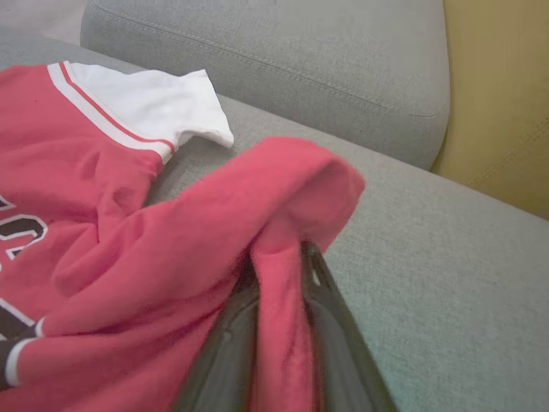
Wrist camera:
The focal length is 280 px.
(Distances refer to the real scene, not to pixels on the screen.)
how far away is point (412, 264) from point (447, 359)
No need to be exact. Reply in plain English.
As the crow flies, point (447, 359) to point (412, 264) is 6 cm.

Am I right that point (470, 306) is closer to the camera than point (447, 359), or not? (yes/no)
no

At what distance from the camera does point (489, 81) appear? No need to be exact. Reply in plain English.
The picture puts point (489, 81) at a depth of 37 cm.

